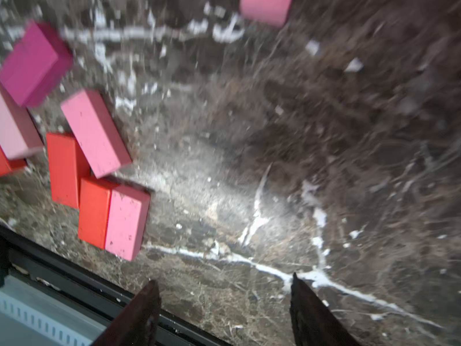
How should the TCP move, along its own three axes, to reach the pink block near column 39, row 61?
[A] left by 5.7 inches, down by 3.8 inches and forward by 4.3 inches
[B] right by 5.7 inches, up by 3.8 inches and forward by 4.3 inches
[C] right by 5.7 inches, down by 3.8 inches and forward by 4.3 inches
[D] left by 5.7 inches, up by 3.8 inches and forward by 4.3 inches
D
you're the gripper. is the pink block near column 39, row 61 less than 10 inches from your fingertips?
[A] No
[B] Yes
B
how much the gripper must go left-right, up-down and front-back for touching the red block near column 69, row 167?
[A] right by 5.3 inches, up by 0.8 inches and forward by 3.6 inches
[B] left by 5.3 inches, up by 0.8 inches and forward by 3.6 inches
B
